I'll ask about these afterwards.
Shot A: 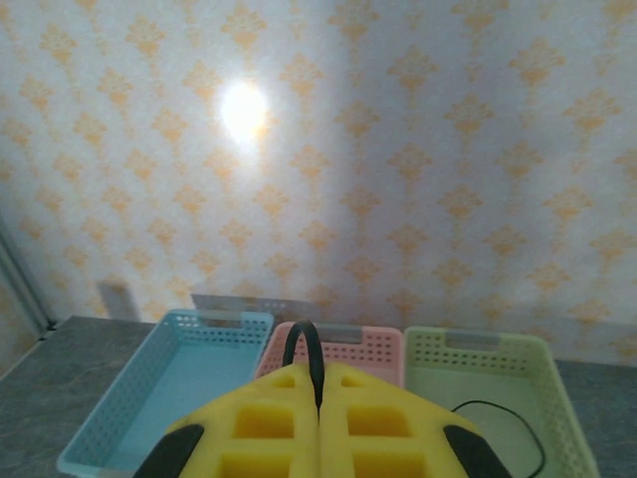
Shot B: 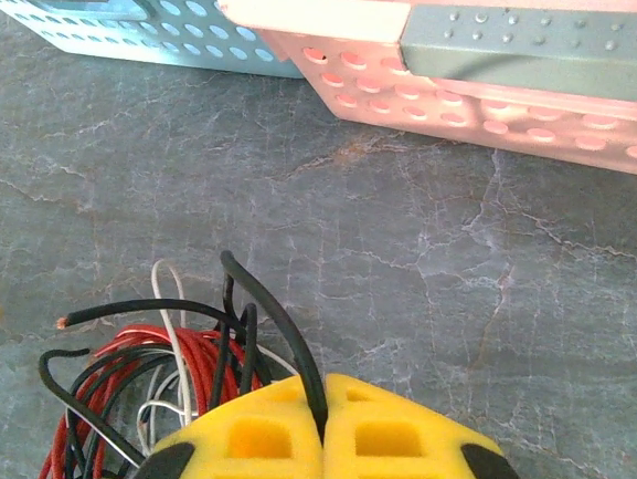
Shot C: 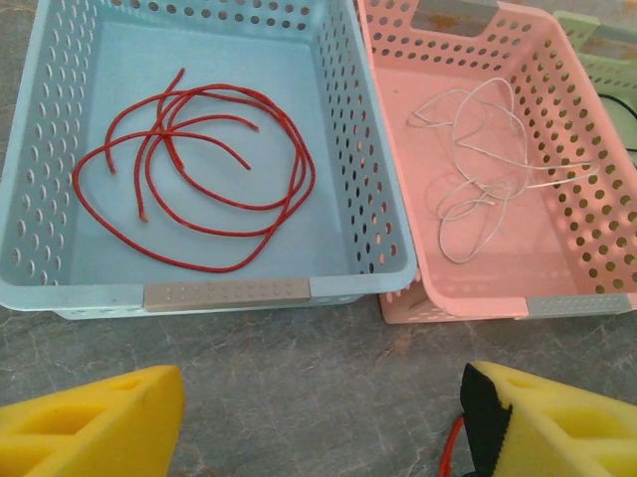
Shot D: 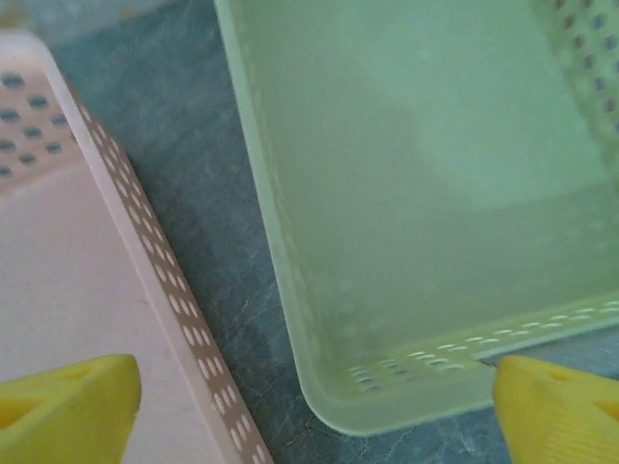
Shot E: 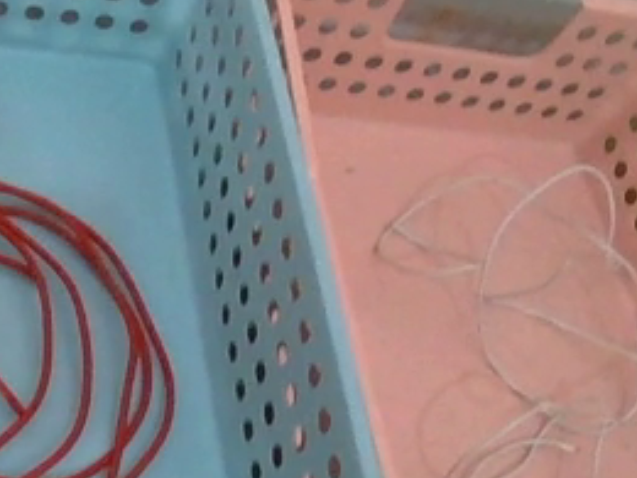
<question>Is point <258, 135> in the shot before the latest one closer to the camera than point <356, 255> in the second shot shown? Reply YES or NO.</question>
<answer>YES</answer>
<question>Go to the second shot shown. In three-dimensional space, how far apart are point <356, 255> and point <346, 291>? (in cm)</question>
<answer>1.6</answer>
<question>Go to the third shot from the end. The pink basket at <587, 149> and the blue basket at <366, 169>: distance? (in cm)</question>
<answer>21.5</answer>
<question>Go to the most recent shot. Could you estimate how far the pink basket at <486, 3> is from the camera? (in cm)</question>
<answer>42.2</answer>
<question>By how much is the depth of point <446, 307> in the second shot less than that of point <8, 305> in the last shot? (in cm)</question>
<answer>17.2</answer>
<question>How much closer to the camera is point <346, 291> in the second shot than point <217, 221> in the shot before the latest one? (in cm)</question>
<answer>4.8</answer>
